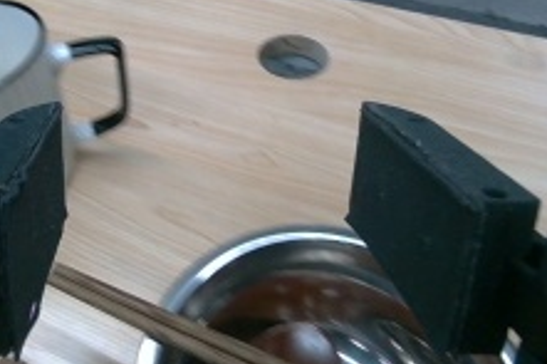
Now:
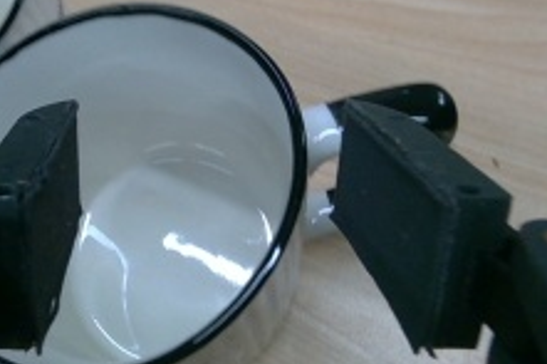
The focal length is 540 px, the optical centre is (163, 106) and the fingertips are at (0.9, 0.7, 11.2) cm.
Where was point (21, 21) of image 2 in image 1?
out of view
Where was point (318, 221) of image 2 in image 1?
[84, 136]
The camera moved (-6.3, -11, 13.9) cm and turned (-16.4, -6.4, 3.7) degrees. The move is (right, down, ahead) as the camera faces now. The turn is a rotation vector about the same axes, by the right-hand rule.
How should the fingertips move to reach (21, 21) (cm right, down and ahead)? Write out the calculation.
In image 1: out of view, so can't triangulate
Depth ≈ 14.2 cm
Right of the camera = (x − centre x) × depth ÷ focal length = (21 − 163) × 14.2 ÷ 540 = -3.7 cm
Down from the camera = (y − centre y) × depth ÷ focal length = (21 − 106) × 14.2 ÷ 540 = -2.2 cm
From the fingertips = (right, down, depth) − fingertips = (-3.7, -2.2, 14.2) − (0.9, 0.7, 11.2) = (-4.6, -2.9, 3.0) cm
Is that point where the fingertips would close? no
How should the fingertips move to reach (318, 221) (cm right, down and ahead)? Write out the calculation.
In image 1: (84, 136)
Lens distortion: small
With the camera's turn undone = (84, 136) rotated by (16.4, 6.4, -3.7) degrees = (141, -17)
Shift in y = -17 − 221 = -238 px
Pixels from centre = -17 − 106 = -123 px
Depth = (focal length × move down − pixels from centre × move ahead) ÷ shift = (540 × (-11) − (-123) × 13.9) ÷ (-238) = (-5940 − (-1709.7)) ÷ (-238) = -4230.3 ÷ (-238) = 17.8 cm
Right of the camera = (x − centre x) × depth ÷ focal length = (318 − 163) × 17.8 ÷ 540 = 5.1 cm
Down from the camera = (y − centre y) × depth ÷ focal length = (221 − 106) × 17.8 ÷ 540 = 3.8 cm
From the fingertips = (right, down, depth) − fingertips = (5.1, 3.8, 17.8) − (0.9, 0.7, 11.2) = (4.2, 3.1, 6.6) cm
Is that point where the fingertips would close? no
